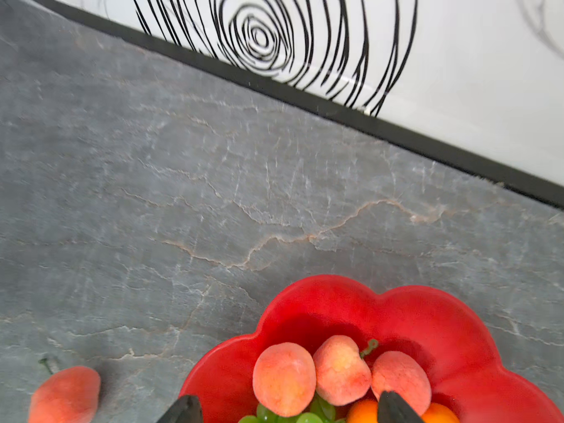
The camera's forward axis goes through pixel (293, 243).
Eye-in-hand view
What is the 3D position of the peach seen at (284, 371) relative to the camera, given as x, y, z in inches with axes x right, y down, z forward?

(-0.1, 2.8, 6.7)

